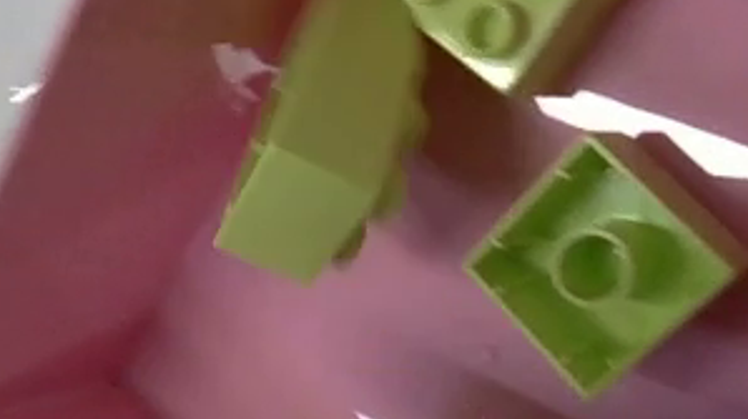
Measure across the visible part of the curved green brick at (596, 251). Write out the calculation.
True span: about 3.1 cm
Endpoints: (537, 187), (672, 332)
Apparent span = sqrt((672 - 537)^2 + (332 - 187)^2) = 198 px
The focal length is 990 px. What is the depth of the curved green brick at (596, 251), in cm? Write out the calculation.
Depth = focal length * true span / apparent span = 990 * 3.1 / 198 = 15.5 cm
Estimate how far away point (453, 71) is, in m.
0.190
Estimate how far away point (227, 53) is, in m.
0.188
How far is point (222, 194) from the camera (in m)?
0.227
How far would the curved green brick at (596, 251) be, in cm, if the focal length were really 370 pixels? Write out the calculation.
Depth = focal length * true span / apparent span = 370 * 3.1 / 198 = 5.8 cm
